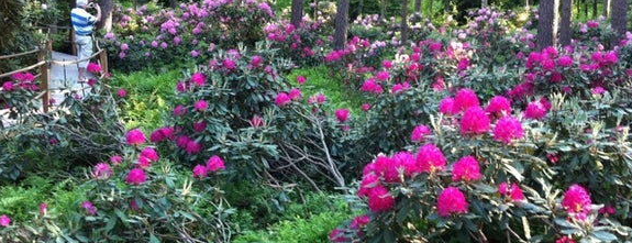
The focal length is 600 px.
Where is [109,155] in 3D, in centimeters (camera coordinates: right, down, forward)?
(-225, 37, 655)

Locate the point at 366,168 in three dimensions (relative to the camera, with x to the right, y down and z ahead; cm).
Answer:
(27, 25, 314)

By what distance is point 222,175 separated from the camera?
17.3 ft

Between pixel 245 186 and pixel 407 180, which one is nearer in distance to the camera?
pixel 407 180

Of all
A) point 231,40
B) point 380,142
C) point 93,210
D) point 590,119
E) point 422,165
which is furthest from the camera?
point 231,40

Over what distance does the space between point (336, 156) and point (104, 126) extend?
8.63 ft

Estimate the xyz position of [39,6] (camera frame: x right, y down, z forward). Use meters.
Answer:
(-5.22, -2.18, 11.38)

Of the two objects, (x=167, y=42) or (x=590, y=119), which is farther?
(x=167, y=42)

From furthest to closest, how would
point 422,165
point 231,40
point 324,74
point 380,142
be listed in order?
1. point 231,40
2. point 324,74
3. point 380,142
4. point 422,165

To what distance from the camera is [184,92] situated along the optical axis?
6186mm

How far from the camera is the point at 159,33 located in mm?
14825

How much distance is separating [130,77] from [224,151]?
24.6 feet

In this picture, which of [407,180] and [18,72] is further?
[18,72]

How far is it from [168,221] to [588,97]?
4852mm

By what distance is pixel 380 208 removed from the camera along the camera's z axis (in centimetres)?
286

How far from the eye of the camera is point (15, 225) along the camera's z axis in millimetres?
3908

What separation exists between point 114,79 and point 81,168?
5.30 meters

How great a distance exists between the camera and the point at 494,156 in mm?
3027

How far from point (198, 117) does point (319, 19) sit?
997cm

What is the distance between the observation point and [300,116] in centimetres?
621

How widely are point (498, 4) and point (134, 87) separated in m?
22.0

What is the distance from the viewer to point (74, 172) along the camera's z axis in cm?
654

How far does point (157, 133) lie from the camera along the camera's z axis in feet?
19.6
